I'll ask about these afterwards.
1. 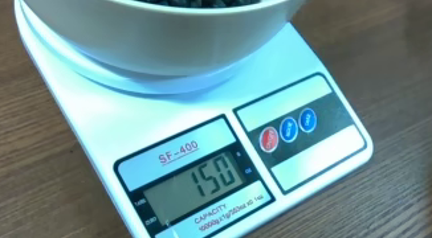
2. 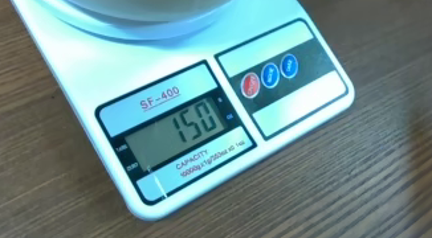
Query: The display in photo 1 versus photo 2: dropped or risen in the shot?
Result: Dropped.
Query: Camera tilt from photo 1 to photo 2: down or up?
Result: Down.
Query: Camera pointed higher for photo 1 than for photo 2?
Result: Yes.
